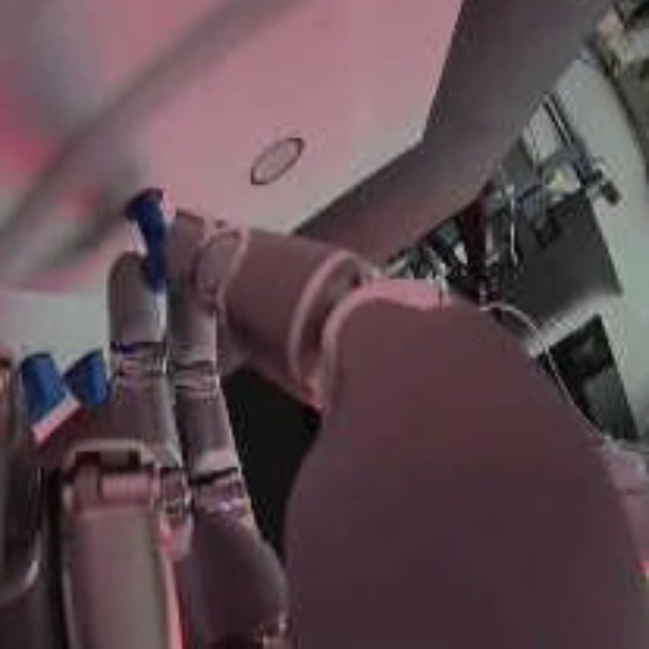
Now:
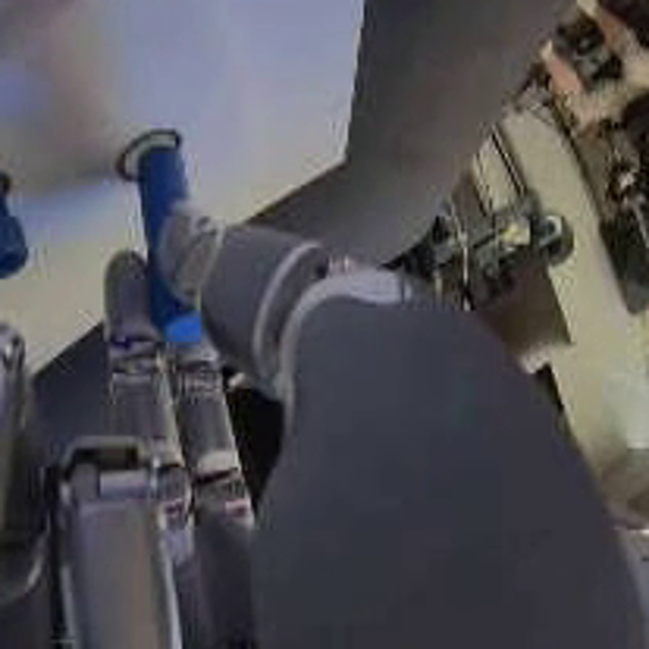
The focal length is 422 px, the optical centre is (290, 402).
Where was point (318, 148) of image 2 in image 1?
[399, 137]
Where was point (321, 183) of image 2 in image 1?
[396, 164]
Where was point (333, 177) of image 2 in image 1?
[408, 157]
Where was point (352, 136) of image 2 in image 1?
[430, 120]
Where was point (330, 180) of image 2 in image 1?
[405, 160]
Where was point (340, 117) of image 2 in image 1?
[422, 108]
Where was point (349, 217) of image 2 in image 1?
[416, 189]
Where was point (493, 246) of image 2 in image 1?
[540, 196]
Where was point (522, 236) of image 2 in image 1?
[568, 185]
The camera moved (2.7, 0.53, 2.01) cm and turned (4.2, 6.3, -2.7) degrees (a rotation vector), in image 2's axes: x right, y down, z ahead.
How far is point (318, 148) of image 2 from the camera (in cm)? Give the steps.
Same point in image 1: (399, 137)
Lens distortion: too large to triangulate
Depth ≈ 19.4 cm
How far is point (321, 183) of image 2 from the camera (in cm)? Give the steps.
Same point in image 1: (396, 164)
Lens distortion: too large to triangulate
Depth ≈ 24.1 cm
